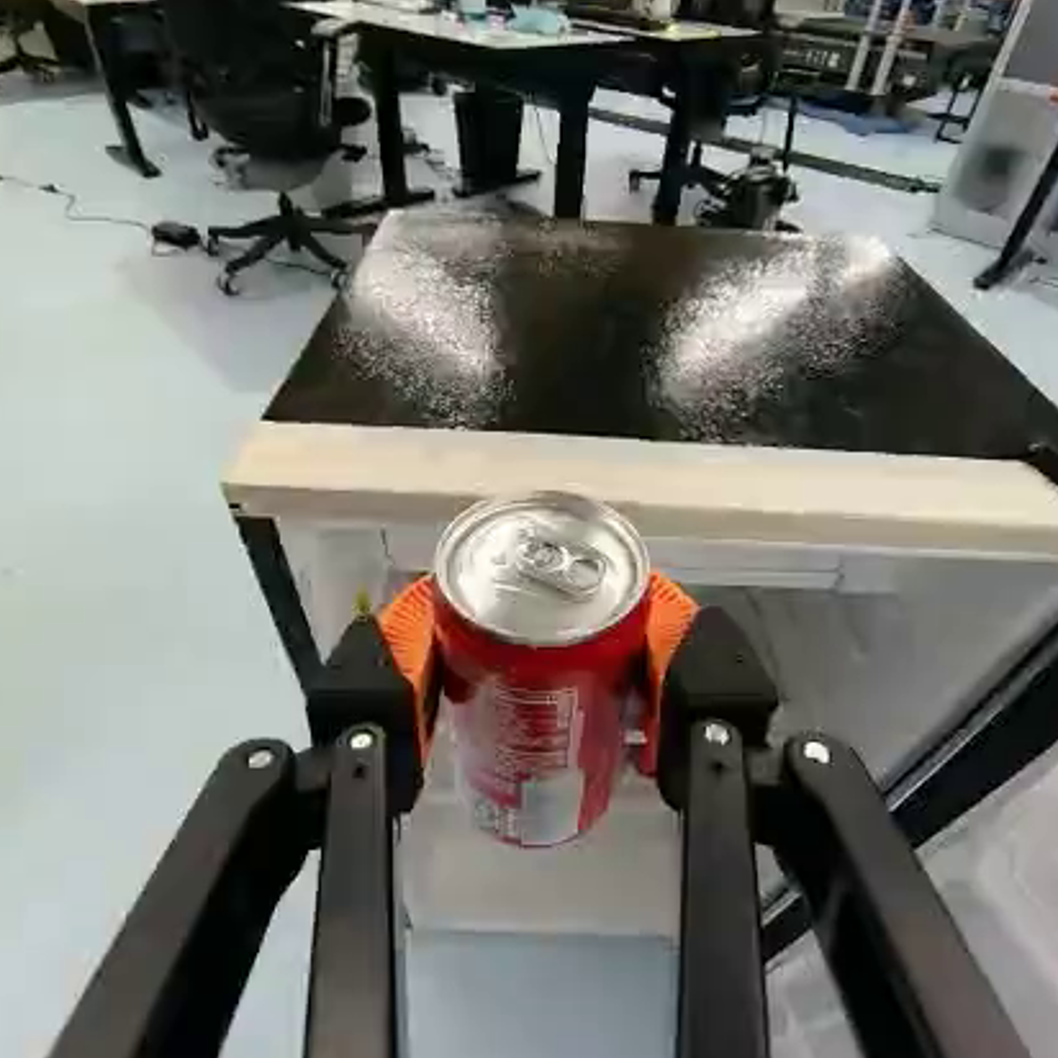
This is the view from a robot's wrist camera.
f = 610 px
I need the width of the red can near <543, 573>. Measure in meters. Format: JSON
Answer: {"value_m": 0.049}
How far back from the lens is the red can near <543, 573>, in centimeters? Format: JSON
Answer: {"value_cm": 16.3}
